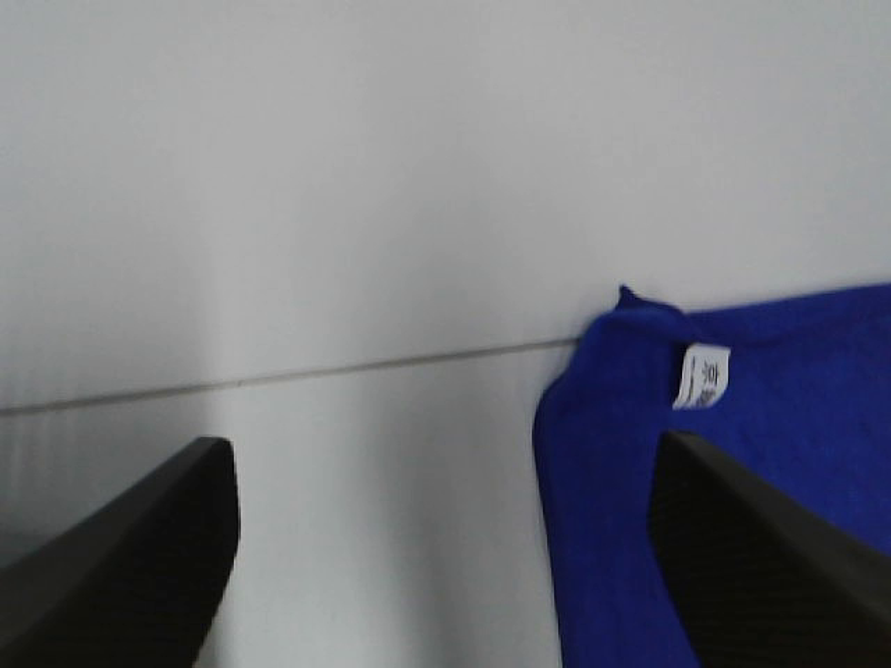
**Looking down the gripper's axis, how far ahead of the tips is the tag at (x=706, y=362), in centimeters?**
approx. 19.1 cm

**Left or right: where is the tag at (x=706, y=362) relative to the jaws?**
right

